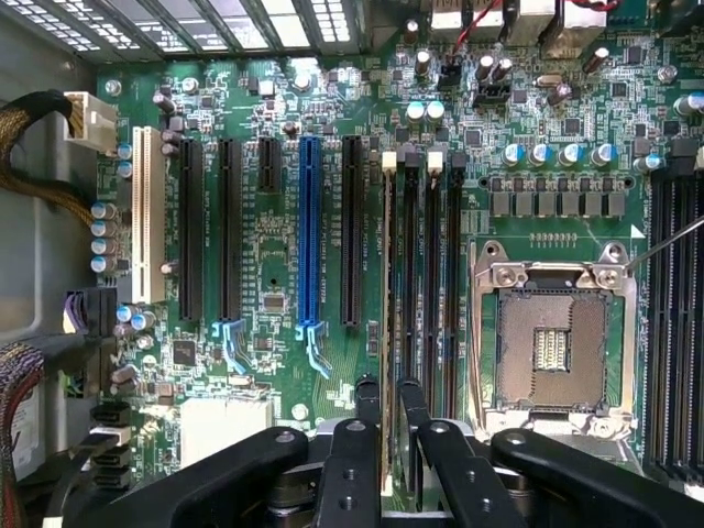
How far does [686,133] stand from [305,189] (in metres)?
0.180

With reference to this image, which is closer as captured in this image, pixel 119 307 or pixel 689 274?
pixel 689 274

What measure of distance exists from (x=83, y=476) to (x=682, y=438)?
0.971 ft

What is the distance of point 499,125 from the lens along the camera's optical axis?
20.6 cm

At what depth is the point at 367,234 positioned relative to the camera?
0.213 m

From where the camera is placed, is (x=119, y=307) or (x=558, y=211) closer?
(x=558, y=211)

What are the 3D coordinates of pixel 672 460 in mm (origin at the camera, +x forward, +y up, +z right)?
(198, -88, 148)

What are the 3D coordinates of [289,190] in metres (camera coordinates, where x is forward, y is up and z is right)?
(0.217, 0.039, -0.031)

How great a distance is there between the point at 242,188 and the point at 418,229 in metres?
0.091

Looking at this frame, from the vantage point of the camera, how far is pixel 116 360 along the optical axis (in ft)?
0.736

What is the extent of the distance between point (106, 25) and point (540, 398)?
26.1cm

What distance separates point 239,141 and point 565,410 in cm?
20.6

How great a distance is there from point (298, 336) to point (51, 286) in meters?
0.122

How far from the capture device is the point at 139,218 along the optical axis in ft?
0.684

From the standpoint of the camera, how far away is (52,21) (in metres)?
0.185

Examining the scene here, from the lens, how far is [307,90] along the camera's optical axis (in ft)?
0.705

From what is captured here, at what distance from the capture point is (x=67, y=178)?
217 mm

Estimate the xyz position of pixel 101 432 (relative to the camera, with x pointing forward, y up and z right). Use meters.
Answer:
(0.220, -0.084, -0.128)

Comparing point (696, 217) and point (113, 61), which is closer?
point (696, 217)

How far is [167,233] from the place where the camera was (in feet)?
0.728

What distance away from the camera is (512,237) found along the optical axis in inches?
8.12
